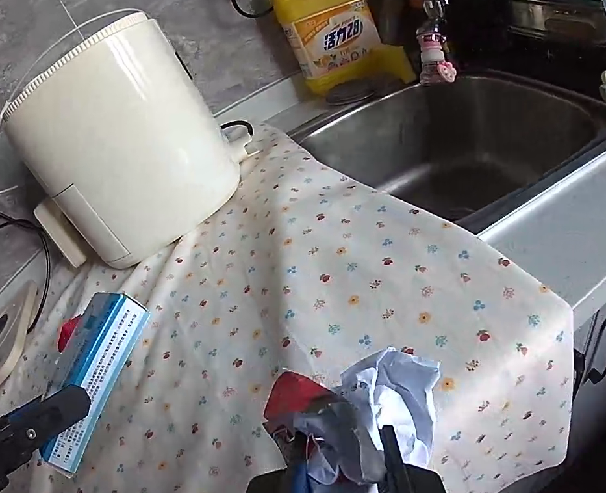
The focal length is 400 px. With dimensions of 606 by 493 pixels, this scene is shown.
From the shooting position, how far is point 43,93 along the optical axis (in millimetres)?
312

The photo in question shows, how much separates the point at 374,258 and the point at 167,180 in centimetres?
24.6

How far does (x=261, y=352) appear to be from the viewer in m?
0.272

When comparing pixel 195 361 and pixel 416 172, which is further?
pixel 416 172

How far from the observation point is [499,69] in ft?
1.635

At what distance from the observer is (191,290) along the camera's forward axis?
1.215ft

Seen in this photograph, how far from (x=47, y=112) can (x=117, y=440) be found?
313 mm

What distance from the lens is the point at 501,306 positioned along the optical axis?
218 millimetres

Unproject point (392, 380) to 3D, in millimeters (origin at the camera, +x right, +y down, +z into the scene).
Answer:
(30, 45, 126)

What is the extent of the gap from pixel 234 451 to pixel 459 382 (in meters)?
0.142

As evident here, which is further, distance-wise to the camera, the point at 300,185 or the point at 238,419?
the point at 300,185

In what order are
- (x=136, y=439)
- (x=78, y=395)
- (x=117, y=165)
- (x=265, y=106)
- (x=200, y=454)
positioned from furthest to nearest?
1. (x=265, y=106)
2. (x=117, y=165)
3. (x=136, y=439)
4. (x=200, y=454)
5. (x=78, y=395)

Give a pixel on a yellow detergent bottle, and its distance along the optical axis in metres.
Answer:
(334, 35), 0.571 metres

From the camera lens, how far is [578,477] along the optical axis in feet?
2.415

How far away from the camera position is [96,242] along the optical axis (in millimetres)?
426

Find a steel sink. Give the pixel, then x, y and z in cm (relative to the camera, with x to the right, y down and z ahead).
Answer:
(464,146), at (24.4, -16.7, 57.7)

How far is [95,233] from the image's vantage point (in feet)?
1.362

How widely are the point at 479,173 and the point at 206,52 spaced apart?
1.542ft

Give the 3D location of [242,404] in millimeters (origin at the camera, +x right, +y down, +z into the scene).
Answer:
(-41, 101, 245)
